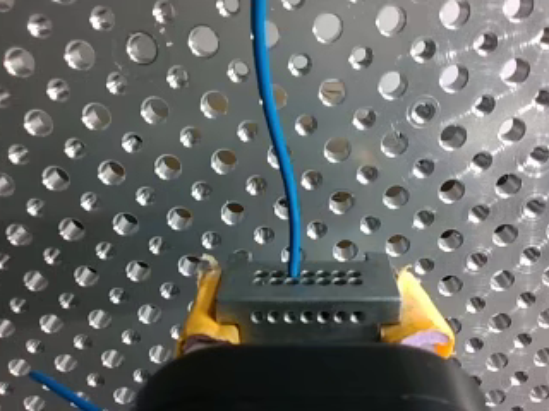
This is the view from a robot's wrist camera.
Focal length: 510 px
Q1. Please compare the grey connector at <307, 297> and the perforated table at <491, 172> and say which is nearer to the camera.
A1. The grey connector sits closer.

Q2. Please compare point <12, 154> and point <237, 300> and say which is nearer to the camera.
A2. Point <237, 300> sits closer.

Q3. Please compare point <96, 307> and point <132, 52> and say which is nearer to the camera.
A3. Point <132, 52> sits closer.

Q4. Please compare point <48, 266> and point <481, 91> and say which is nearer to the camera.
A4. Point <481, 91> sits closer.

